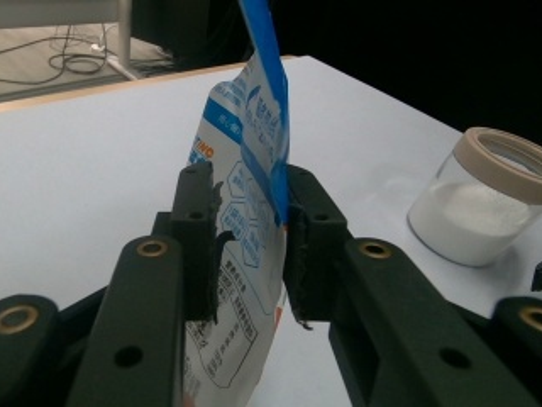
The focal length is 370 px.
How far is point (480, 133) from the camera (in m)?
0.30
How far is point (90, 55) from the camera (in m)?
2.00
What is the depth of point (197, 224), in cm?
8.2
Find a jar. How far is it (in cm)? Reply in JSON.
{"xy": [502, 180], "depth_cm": 26.2}
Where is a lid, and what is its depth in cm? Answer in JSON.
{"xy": [524, 178], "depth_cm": 25.5}
